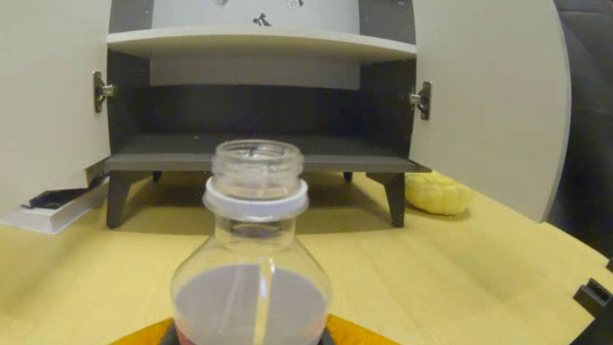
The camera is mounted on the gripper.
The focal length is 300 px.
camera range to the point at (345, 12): 0.621m
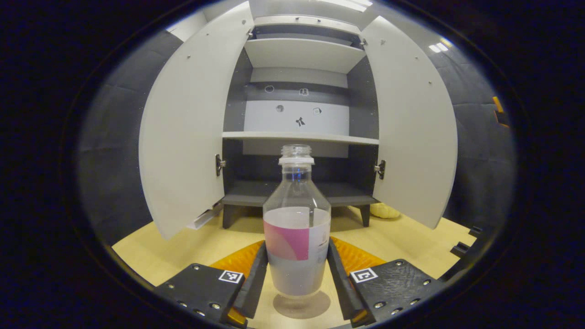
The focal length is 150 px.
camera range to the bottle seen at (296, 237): 0.102m
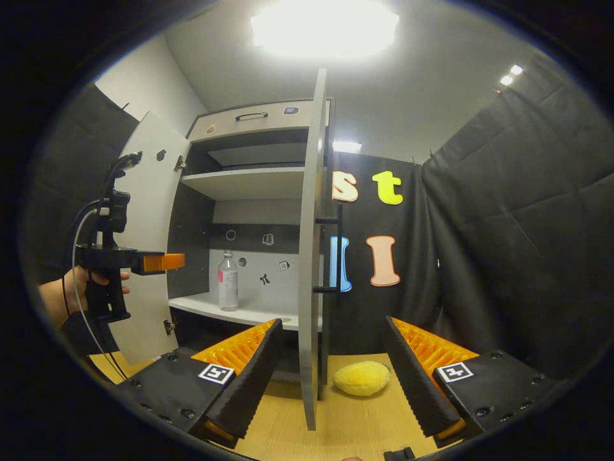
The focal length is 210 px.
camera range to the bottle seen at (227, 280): 0.581m
